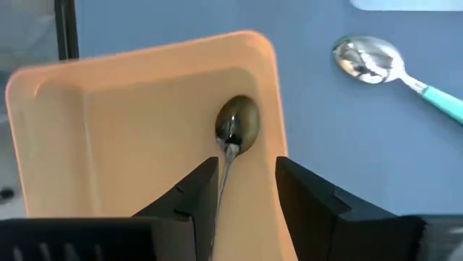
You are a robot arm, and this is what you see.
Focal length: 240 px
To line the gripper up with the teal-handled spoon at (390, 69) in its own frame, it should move 12.9 centimeters to the right and 3.4 centimeters up.
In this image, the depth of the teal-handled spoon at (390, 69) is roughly 20.3 centimeters.
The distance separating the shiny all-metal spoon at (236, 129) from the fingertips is 9.2 centimeters.
